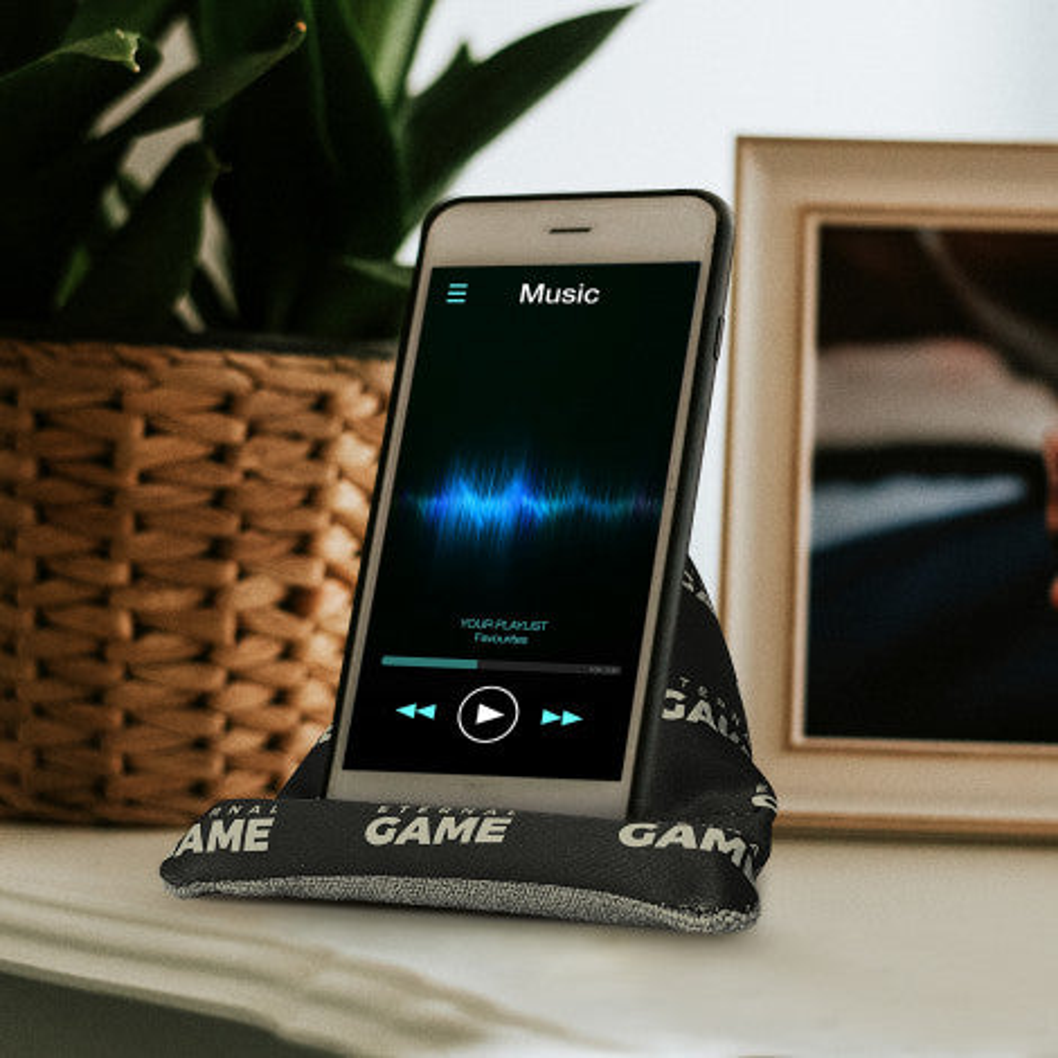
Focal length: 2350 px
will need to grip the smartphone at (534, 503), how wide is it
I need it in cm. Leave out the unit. 7.3
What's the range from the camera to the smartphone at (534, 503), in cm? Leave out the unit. 54.3
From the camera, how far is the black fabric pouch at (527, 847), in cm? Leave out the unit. 48.1
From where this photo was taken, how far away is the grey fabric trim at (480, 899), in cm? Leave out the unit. 47.9
